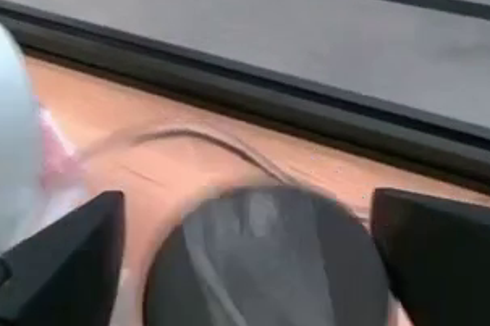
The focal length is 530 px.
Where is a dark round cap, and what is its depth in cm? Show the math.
Pixel: (267, 297)
Edges: (144, 300), (392, 300)
Apparent size = 392 - 144 = 248 px
Actual size: about 4.4 cm
Depth = focal length * actual size / apparent size = 530 * 4.4 / 248 = 9.4 cm
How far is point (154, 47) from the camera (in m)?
0.28
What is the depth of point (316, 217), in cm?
10.0
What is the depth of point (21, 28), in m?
0.30
